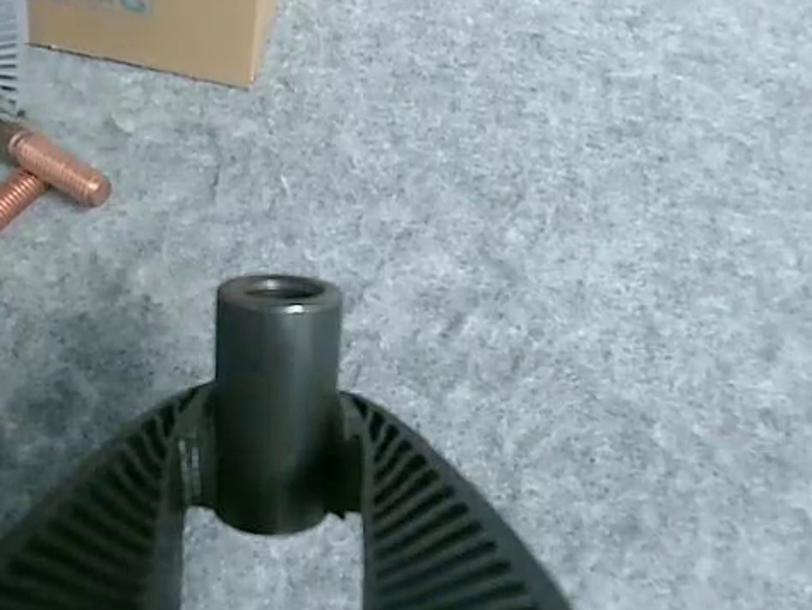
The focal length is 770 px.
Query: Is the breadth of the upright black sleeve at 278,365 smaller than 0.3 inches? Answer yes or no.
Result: No
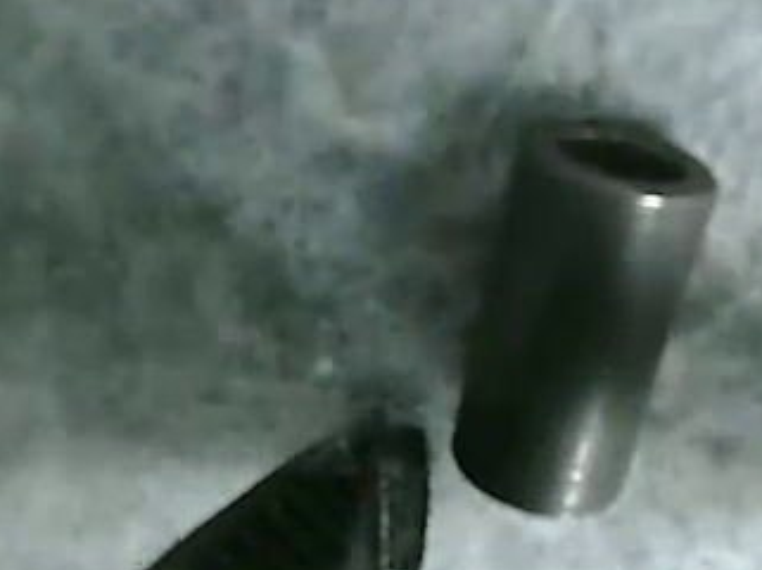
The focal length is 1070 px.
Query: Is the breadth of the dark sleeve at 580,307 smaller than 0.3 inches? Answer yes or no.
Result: No
